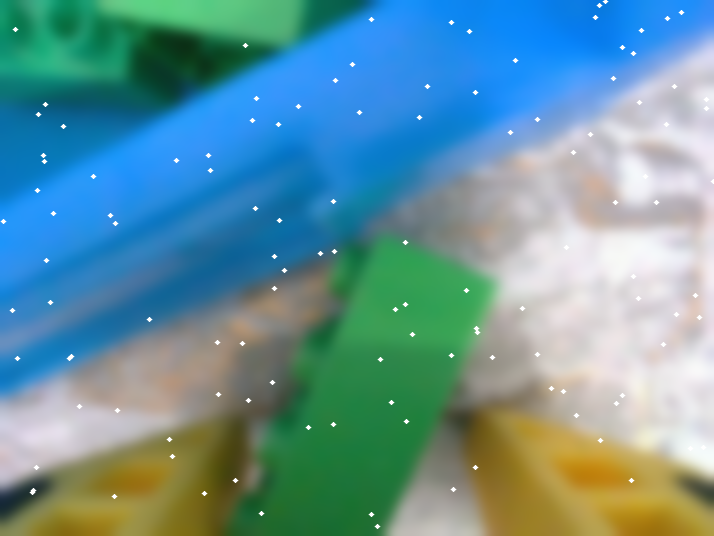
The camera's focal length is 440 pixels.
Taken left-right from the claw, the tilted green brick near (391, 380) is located 0.4 cm right.
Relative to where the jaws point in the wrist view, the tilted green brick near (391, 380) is 2.7 cm up.
